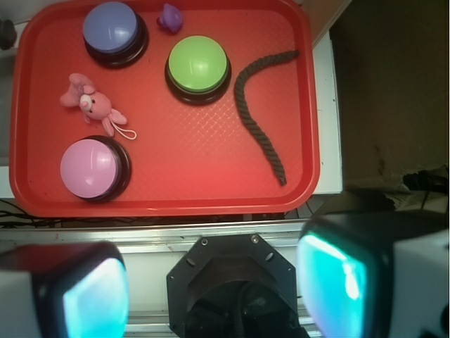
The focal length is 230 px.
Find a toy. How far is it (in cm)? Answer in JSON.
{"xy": [95, 105], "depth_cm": 27.7}
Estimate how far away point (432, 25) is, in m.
0.205
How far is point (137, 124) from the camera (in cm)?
30.4
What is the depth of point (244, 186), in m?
0.306
